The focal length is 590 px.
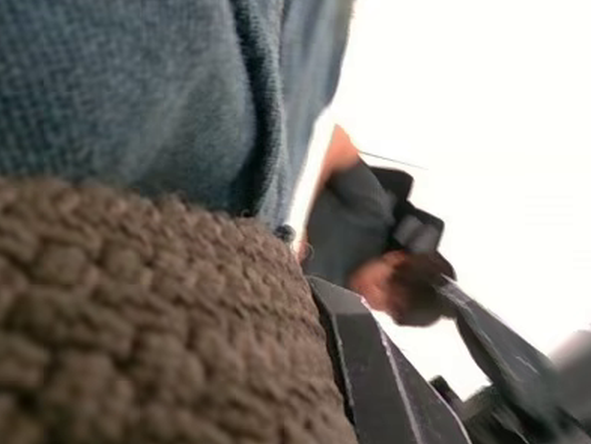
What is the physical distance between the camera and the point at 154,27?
2.83 inches

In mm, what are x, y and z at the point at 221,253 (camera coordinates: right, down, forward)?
(-9, 4, 69)

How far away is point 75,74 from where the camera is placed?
2.61 inches

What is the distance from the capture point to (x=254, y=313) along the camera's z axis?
0.067m

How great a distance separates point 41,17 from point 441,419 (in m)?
0.065

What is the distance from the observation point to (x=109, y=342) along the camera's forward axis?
59 millimetres

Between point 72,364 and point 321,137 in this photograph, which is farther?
point 321,137

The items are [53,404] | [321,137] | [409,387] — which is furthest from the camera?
[321,137]

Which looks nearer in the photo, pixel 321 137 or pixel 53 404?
pixel 53 404

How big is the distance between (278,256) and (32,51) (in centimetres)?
3.8

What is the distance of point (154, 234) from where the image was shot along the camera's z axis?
0.067 m

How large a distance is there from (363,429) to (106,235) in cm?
3.7

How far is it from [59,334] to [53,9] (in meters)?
0.035

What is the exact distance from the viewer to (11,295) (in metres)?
0.058

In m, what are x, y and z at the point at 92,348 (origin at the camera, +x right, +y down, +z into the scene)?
(-0.021, 0.013, 0.058)

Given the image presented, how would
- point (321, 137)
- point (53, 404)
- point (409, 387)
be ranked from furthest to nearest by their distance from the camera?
point (321, 137)
point (409, 387)
point (53, 404)

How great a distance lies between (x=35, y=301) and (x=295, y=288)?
3.1cm

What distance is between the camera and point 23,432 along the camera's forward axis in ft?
0.161

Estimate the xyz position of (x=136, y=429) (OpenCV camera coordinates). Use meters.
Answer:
(-0.015, 0.020, 0.054)

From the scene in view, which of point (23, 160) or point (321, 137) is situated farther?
point (321, 137)

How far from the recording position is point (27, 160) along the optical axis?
0.219 feet

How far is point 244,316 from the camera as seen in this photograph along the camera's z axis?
0.222 ft
